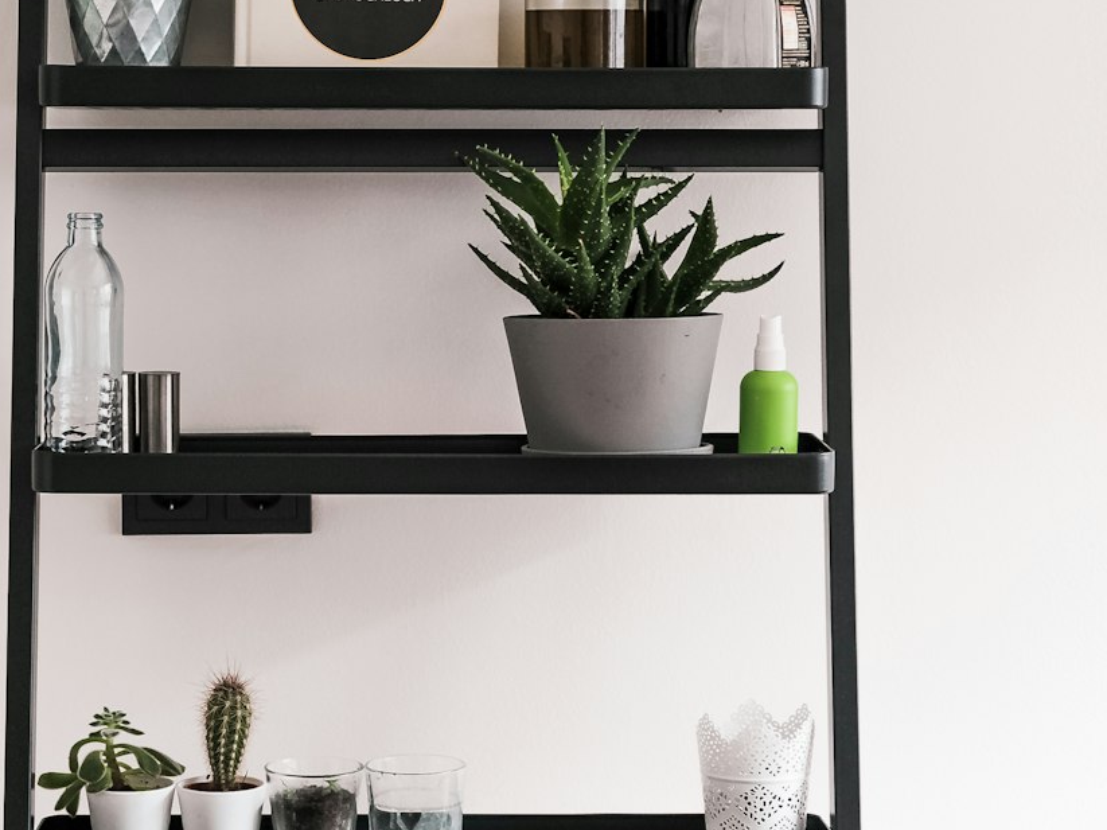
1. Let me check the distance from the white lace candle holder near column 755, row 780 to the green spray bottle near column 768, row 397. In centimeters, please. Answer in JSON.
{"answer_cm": 28.9}
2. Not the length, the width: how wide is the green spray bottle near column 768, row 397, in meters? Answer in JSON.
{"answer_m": 0.044}
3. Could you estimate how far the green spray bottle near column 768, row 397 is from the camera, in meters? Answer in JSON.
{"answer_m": 2.040}
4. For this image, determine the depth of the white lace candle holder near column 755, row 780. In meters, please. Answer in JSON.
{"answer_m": 2.046}
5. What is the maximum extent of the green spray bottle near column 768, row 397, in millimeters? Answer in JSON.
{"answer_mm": 103}
